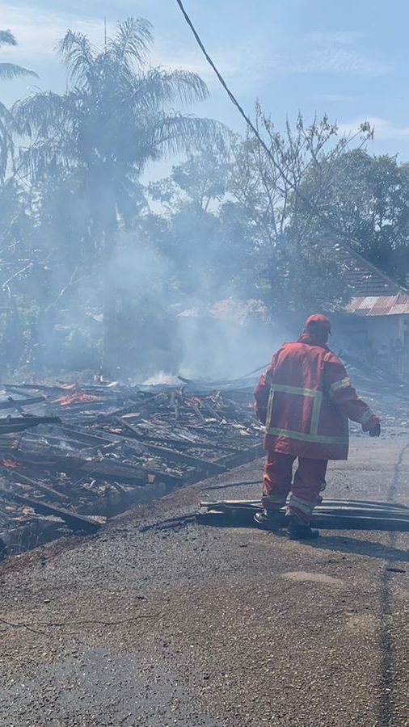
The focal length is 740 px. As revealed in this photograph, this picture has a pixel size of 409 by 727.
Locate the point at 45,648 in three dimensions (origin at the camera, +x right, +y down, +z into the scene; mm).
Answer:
(-837, 1502, 3904)

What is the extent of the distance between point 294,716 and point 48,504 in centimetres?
428

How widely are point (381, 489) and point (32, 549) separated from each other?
13.4 ft

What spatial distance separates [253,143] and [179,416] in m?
16.7

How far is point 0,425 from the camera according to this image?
833cm

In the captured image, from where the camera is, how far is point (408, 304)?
25.5m

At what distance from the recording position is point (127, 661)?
3742 millimetres

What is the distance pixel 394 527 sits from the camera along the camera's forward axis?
6.27 m

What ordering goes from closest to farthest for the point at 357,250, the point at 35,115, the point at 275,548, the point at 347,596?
the point at 347,596
the point at 275,548
the point at 35,115
the point at 357,250

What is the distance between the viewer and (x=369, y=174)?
3284 cm

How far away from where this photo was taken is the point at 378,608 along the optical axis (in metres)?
4.34

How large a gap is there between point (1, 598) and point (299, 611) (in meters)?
1.90

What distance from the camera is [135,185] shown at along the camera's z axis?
25312 millimetres

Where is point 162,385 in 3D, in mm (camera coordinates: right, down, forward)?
(-1035, 552, 18406)

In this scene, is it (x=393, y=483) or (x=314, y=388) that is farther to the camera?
(x=393, y=483)

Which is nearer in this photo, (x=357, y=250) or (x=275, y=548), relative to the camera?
(x=275, y=548)

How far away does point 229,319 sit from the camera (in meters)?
28.0

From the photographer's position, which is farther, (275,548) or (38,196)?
(38,196)

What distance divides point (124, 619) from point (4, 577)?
51.5 inches

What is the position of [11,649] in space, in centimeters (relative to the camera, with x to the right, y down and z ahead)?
(-101, 151, 389)

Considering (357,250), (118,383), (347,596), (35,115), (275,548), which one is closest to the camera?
(347,596)

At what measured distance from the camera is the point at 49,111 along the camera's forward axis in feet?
78.2

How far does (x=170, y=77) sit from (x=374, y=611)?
22.5m
